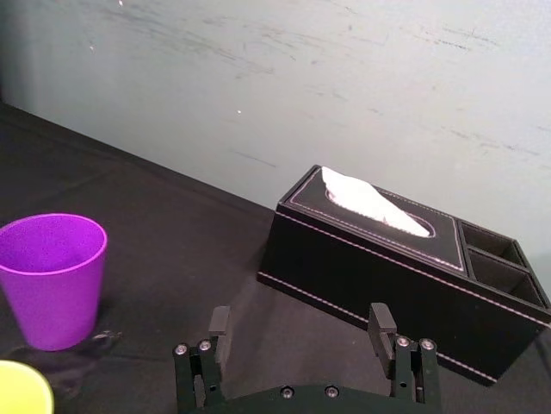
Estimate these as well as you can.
Depth ordering question: the purple cup in front of the point at <380, 234> relative to the camera? Write 1 for yes and 0 for no. It may not be in the frame, in which case answer "null". 1
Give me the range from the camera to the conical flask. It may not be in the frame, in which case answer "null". null
